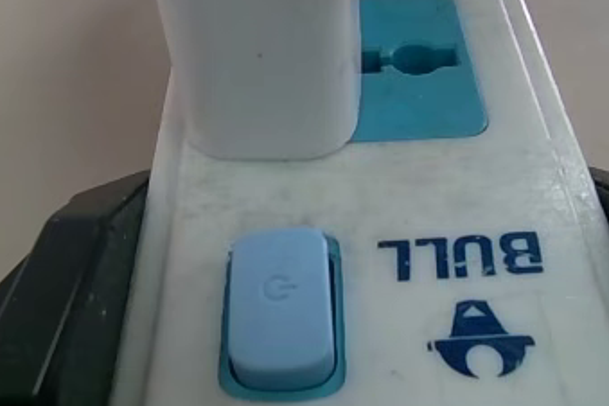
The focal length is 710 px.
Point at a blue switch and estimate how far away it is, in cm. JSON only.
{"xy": [279, 304], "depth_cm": 7.5}
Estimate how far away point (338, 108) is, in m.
0.091
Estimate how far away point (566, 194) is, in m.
0.086
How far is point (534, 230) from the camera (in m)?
0.082
